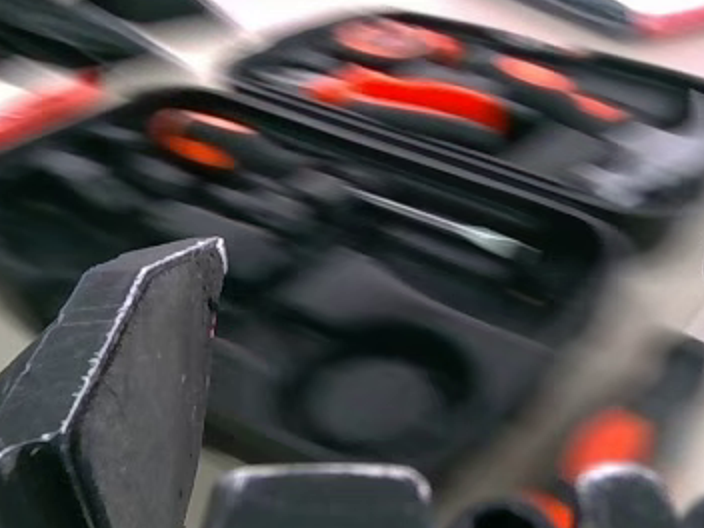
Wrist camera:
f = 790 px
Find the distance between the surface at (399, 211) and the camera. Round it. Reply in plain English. Roughly 29 cm.
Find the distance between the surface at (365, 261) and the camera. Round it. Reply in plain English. Roughly 26 cm.
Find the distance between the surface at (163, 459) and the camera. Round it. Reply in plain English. Roughly 8 cm.
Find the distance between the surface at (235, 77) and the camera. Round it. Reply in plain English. Roughly 40 cm.
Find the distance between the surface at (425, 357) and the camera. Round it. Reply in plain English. Roughly 22 cm.
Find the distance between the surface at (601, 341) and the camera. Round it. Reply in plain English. Roughly 26 cm.
